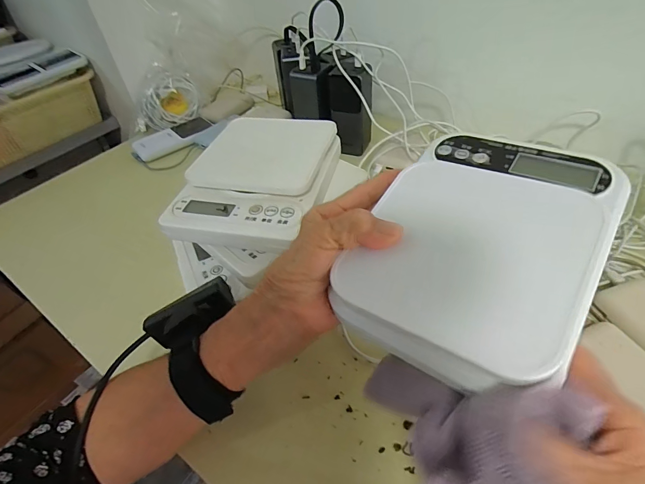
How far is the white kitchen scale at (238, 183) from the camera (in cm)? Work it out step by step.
Edge pixels: (162, 231), (335, 125)
Actual span ≈ 20.1 cm
Span in pixels = √((335 − 162)² + (231 − 125)²) = 203 px
Focal length ≈ 360 px
Depth = focal length × actual span ÷ span in pixels = 360 × 20.1 ÷ 203 = 35.6 cm
